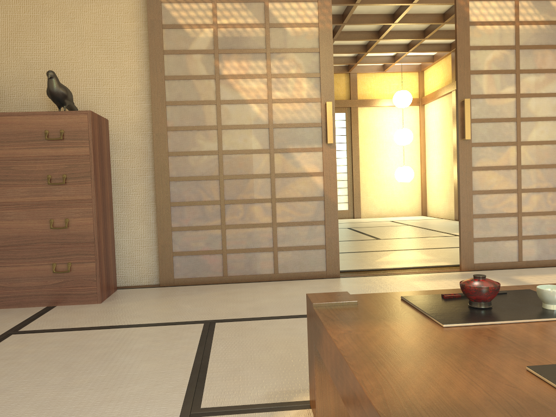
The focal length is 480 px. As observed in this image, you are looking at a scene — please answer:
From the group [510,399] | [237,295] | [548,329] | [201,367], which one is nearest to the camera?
[510,399]

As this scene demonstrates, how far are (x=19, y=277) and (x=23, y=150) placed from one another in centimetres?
77

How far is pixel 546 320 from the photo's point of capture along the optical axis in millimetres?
1143

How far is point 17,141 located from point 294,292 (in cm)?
194

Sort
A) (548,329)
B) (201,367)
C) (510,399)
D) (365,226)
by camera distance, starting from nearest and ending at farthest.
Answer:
(510,399) < (548,329) < (201,367) < (365,226)

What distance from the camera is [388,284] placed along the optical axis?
324 cm

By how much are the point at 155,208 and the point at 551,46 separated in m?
3.23

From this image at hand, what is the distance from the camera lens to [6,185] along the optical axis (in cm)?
291

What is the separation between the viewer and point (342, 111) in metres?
9.59

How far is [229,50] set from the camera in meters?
3.46

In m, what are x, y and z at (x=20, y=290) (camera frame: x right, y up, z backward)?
(-1.57, -0.50, -2.94)

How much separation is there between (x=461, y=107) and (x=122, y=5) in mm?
2603

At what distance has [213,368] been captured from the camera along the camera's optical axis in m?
1.83

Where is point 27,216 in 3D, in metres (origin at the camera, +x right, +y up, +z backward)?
(-1.52, -0.05, -2.93)

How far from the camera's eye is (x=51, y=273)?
2955 millimetres

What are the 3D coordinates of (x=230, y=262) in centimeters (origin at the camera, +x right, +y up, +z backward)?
(-35, -40, -353)

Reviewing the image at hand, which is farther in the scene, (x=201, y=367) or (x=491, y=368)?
(x=201, y=367)

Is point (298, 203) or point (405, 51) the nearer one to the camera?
point (298, 203)

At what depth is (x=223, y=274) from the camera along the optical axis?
3.52m

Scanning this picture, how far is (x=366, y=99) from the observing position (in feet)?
31.4

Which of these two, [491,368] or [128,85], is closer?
[491,368]

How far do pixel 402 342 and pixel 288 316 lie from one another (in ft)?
5.09

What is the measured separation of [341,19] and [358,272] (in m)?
4.24
